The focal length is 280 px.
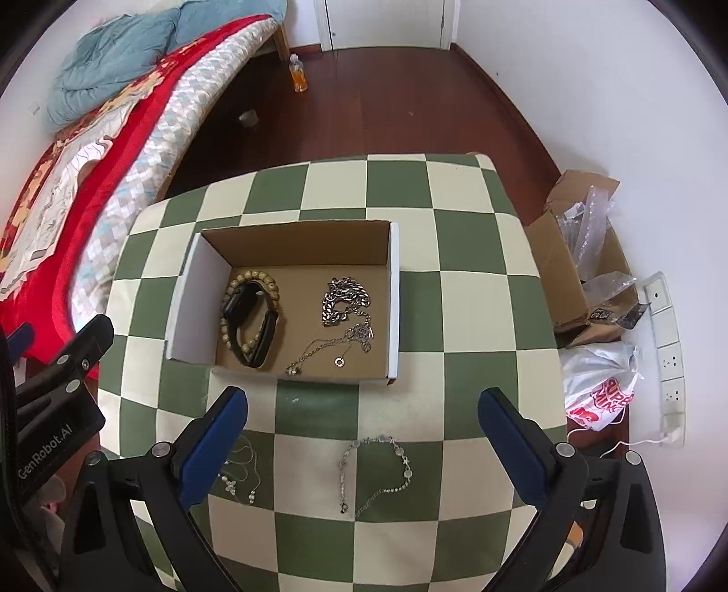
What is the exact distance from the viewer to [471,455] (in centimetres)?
20.6

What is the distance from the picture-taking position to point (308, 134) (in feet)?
3.10

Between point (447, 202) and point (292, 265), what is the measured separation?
0.18 m

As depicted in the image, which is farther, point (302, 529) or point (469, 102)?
point (469, 102)

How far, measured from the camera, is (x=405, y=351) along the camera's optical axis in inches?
9.43

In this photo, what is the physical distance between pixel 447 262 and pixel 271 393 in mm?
206

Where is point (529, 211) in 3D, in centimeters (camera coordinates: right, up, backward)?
(56.7, 33.2, -78.8)

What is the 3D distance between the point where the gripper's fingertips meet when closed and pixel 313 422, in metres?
0.12

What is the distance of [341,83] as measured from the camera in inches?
43.19

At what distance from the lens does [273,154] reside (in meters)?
0.92

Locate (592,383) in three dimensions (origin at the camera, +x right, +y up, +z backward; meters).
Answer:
(0.521, -0.166, -0.458)

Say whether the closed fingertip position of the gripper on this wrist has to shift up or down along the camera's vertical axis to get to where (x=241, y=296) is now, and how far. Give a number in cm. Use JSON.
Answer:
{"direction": "up", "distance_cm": 4.8}

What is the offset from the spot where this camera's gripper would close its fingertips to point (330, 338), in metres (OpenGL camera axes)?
(-0.029, 0.011, -0.116)

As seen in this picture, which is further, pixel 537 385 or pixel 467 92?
pixel 467 92

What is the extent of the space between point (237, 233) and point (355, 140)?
0.90 meters

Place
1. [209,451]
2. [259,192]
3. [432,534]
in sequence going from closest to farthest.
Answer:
1. [209,451]
2. [432,534]
3. [259,192]

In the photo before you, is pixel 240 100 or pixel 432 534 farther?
pixel 240 100

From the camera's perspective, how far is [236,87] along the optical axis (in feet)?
3.89

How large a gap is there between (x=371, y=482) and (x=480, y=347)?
0.501 feet

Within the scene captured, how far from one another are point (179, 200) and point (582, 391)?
856 mm

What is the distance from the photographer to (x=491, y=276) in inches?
10.12

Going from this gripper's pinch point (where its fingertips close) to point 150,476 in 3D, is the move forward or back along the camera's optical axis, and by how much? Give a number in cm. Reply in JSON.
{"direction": "back", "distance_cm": 7.9}

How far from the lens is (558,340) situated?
0.61 metres

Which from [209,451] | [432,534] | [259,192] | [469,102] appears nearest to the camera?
[209,451]

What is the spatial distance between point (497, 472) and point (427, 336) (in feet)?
0.47

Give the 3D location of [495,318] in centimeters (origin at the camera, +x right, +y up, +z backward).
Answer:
(12.6, -0.8, -24.4)

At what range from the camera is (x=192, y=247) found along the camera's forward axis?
0.21m
